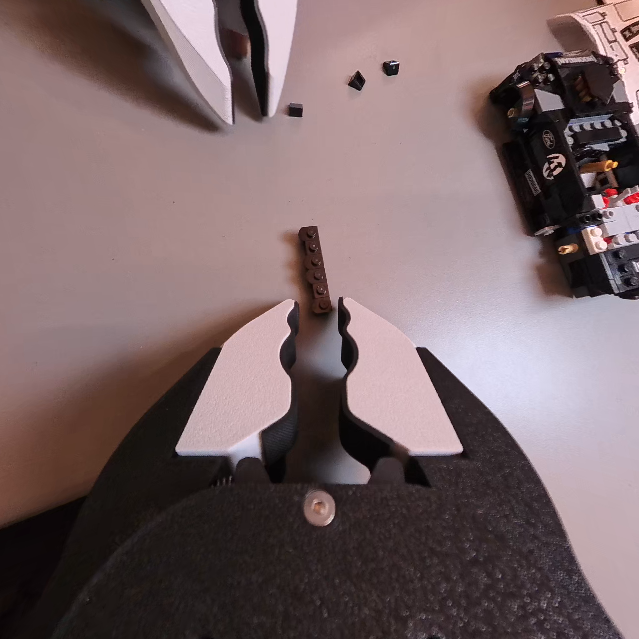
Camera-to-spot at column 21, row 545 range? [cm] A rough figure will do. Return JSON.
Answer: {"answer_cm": 10}
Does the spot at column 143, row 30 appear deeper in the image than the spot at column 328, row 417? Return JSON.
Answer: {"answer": true}
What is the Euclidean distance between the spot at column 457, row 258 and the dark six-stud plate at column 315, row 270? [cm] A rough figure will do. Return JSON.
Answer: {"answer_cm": 9}
